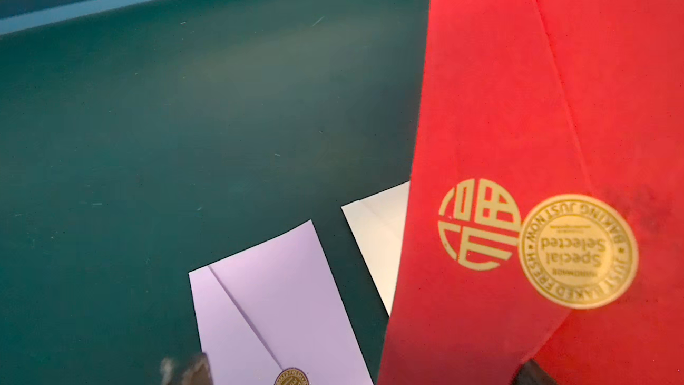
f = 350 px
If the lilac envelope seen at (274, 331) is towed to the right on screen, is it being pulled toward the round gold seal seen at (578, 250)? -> yes
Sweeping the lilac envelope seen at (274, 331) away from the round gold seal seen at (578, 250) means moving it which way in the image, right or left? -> left
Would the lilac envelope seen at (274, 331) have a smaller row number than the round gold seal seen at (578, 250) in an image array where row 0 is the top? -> no
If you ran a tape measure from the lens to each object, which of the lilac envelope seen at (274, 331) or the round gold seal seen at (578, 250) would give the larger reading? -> the lilac envelope
